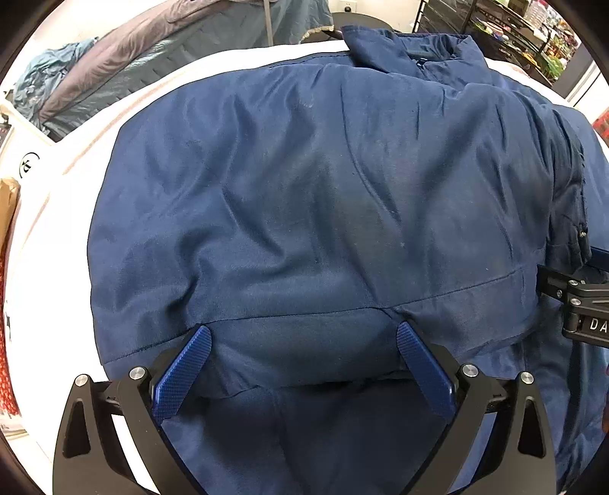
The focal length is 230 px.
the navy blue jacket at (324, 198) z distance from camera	3.9 inches
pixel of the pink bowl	not found
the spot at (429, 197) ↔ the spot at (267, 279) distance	3.2 inches
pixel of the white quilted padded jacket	no white quilted padded jacket in this image
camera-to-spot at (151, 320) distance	3.9 inches
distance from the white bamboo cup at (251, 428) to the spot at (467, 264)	not visible
